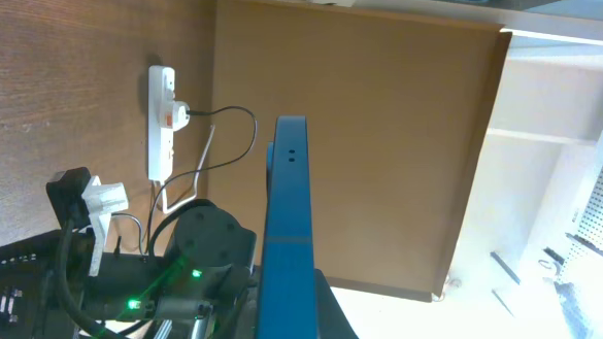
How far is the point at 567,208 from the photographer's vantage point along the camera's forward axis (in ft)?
7.762

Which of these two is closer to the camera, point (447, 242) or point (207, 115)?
point (207, 115)

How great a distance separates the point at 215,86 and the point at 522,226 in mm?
2665

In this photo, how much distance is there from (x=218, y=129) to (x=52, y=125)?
646 millimetres

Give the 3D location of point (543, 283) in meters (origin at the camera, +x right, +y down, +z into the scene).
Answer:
(1.658, 0.783, 2.292)

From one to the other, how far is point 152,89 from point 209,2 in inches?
15.85

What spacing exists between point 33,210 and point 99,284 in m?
0.151

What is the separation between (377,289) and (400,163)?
421 mm

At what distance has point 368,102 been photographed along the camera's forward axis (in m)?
0.945

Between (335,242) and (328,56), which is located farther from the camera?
(335,242)

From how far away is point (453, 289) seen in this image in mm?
2800

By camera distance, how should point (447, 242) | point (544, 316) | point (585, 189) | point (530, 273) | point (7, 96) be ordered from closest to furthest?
point (7, 96)
point (447, 242)
point (585, 189)
point (544, 316)
point (530, 273)

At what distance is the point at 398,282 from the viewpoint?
1.091m

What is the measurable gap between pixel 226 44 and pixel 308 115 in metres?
0.307

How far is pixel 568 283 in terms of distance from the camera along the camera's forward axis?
83.40 inches

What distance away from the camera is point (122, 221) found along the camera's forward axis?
532 millimetres

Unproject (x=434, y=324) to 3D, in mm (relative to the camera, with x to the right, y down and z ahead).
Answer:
(1141, 1327, 2878)

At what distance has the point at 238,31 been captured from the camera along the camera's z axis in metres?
0.928

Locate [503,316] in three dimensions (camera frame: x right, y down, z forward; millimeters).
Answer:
(1684, 1228, 2792)

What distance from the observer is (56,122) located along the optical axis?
14.17 inches

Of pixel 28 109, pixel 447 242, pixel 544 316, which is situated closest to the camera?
pixel 28 109

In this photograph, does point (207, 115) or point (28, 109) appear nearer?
point (28, 109)

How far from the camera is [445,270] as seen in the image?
3.402ft
